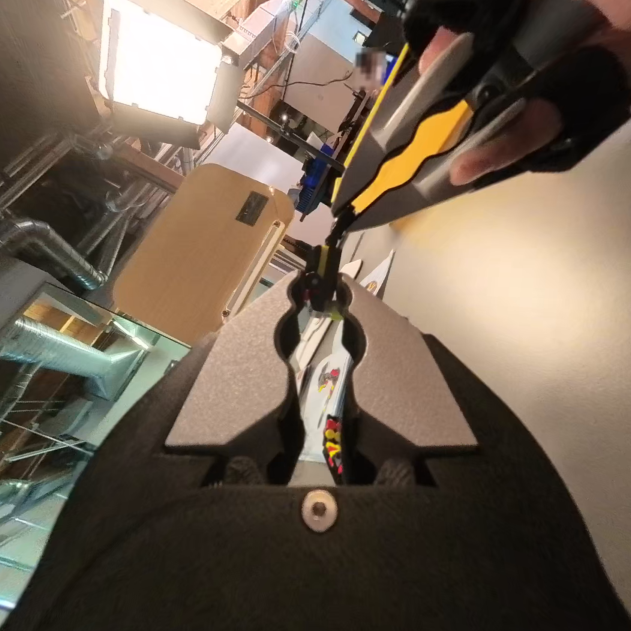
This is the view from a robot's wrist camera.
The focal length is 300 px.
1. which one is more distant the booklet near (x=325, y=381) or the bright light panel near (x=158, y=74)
bright light panel
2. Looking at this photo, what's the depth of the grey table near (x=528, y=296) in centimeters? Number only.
15.6
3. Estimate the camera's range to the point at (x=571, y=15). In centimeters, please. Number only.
9.2
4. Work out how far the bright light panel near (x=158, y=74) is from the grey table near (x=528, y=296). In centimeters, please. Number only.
98.3
